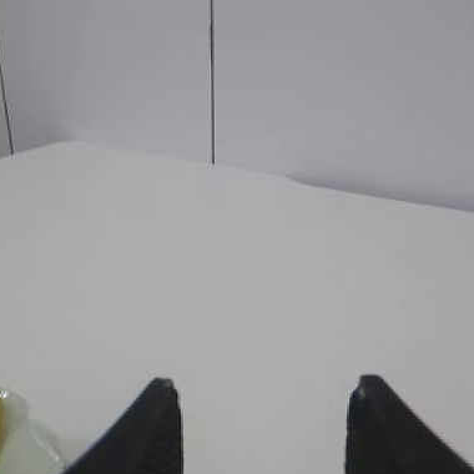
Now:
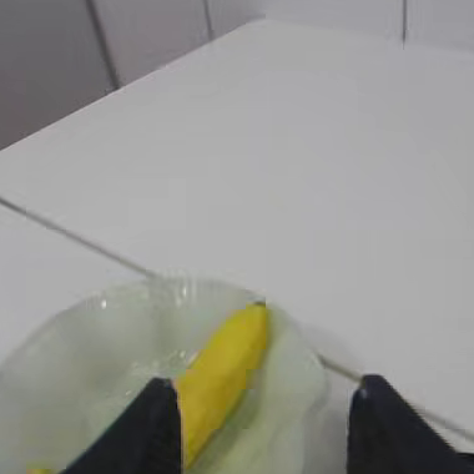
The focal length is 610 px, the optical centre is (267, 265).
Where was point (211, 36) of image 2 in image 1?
[10, 154]
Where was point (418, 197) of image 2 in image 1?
[220, 291]
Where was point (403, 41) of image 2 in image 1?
[211, 163]
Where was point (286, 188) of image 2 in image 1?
[69, 284]
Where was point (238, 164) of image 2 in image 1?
[15, 261]
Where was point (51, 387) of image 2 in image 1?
out of view
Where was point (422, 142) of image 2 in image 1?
[226, 243]
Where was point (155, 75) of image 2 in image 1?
out of view
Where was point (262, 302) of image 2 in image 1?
out of view
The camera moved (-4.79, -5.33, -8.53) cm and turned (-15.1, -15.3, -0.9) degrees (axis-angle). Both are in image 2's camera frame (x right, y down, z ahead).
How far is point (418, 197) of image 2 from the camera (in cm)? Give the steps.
Same point in image 1: (220, 291)
Lens distortion: small
Corrected for the turn = (220, 291) rotated by (15.1, 15.3, 0.9) degrees = (387, 127)
Disparity in y = 127 − 197 = -70 px
Pixels from centre = 127 − 265 = -138 px
Depth = (focal length × move down − pixels from centre × move ahead) / disparity = (610 × (-5.33) − (-138) × (-8.53)) / (-70) = (-3251.3 − 1177.14) / (-70) = -4428.44 / (-70) = 63.3 cm
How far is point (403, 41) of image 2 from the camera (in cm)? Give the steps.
Same point in image 1: (211, 163)
Lens distortion: small
Corrected for the turn = (211, 163) rotated by (15.1, 15.3, 0.9) degrees = (382, -17)
Disparity in y = -17 − 41 = -58 px
Pixels from centre = -17 − 265 = -282 px
Depth = (focal length × move down − pixels from centre × move ahead) / disparity = (610 × (-5.33) − (-282) × (-8.53)) / (-58) = (-3251.3 − 2405.46) / (-58) = -5656.76 / (-58) = 97.5 cm
